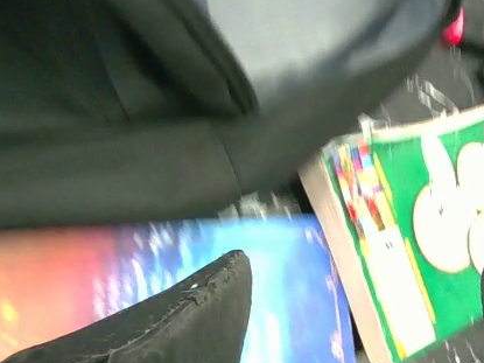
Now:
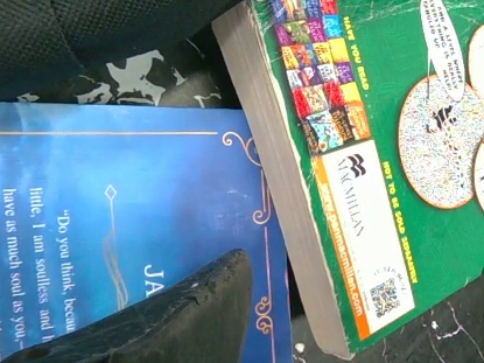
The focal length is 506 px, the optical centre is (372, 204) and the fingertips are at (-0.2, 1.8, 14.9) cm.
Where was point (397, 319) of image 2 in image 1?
[425, 346]
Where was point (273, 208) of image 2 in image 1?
[339, 278]
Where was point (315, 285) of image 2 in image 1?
[367, 322]
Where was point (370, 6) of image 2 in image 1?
[389, 145]
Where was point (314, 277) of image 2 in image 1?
[366, 316]
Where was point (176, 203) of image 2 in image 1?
[279, 276]
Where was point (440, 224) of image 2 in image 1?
[448, 282]
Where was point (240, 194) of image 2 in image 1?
[317, 268]
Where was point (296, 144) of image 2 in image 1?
[350, 233]
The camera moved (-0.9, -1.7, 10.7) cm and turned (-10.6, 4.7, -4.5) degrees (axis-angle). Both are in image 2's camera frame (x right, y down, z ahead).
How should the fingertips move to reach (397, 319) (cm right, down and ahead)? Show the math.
Match in image 1: (425, 346)
Lens distortion: small
With the camera's turn undone = (425, 346) rotated by (10.6, -4.7, 4.5) degrees = (375, 251)
Disparity in y = 251 - 319 = -68 px
Pixels from centre = 251 - 204 = 47 px
Depth = (focal length * move down - pixels from centre * move ahead) / disparity = (506 * (-1.7) - 47 * 10.7) / (-68) = (-860.2 - 502.9) / (-68) = -1363.1 / (-68) = 20.0 cm
Right of the camera = (x - centre x) * depth / focal length = (397 - 372) * 20.0 / 506 = 1.0 cm
Down from the camera = (y - centre y) * depth / focal length = (319 - 204) * 20.0 / 506 = 4.5 cm
Offset = (right, down, depth) - fingertips = (1.0, 4.5, 20.0) - (-0.2, 1.8, 14.9) = (1.2, 2.7, 5.1) cm
Between the fingers? no
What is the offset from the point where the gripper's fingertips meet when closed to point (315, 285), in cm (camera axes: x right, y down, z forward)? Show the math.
Match in image 1: (367, 322)
Lens distortion: small
With the camera's turn undone = (367, 322) rotated by (10.6, -4.7, 4.5) degrees = (320, 224)
Disparity in y = 224 - 285 = -61 px
Pixels from centre = 224 - 204 = 20 px
Depth = (focal length * move down - pixels from centre * move ahead) / disparity = (506 * (-1.7) - 20 * 10.7) / (-61) = (-860.2 - 214) / (-61) = -1074.2 / (-61) = 17.6 cm
Right of the camera = (x - centre x) * depth / focal length = (315 - 372) * 17.6 / 506 = -2.0 cm
Down from the camera = (y - centre y) * depth / focal length = (285 - 204) * 17.6 / 506 = 2.8 cm
Offset = (right, down, depth) - fingertips = (-2.0, 2.8, 17.6) - (-0.2, 1.8, 14.9) = (-1.8, 1.0, 2.7) cm
Between the fingers? no
